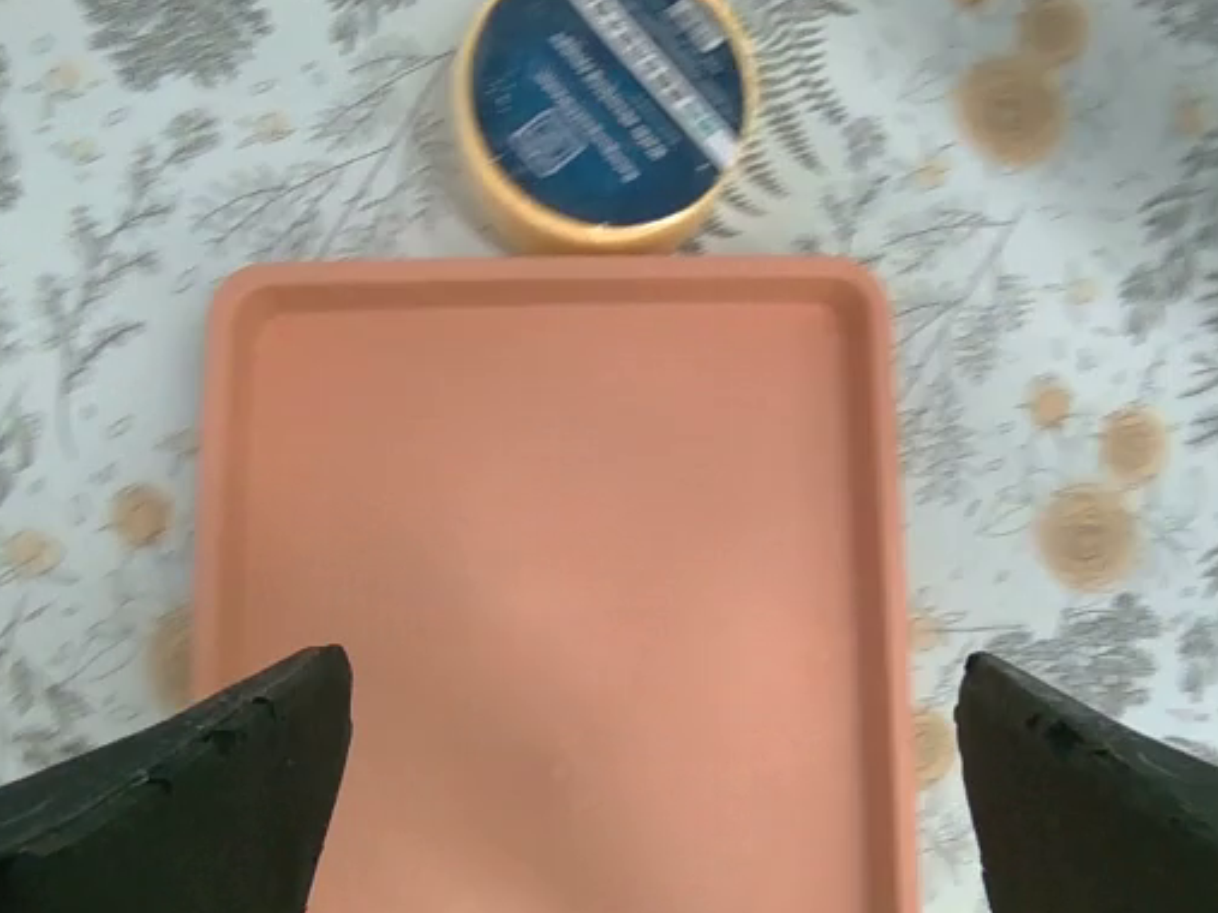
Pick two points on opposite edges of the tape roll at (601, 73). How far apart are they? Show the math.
Actual span ≈ 10.1 cm
Edge pixels: (455, 103), (755, 103)
Span in the image = 755 - 455 = 300 px
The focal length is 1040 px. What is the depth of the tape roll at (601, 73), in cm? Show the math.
Distance from the camera = focal length · actual span / span in the image = 1040 · 10.1 / 300 = 35.0 cm
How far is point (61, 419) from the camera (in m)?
0.350
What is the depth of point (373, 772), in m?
0.341
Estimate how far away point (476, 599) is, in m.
0.350
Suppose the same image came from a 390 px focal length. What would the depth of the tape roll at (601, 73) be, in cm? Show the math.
Distance from the camera = focal length · actual span / span in the image = 390 · 10.1 / 300 = 13.1 cm
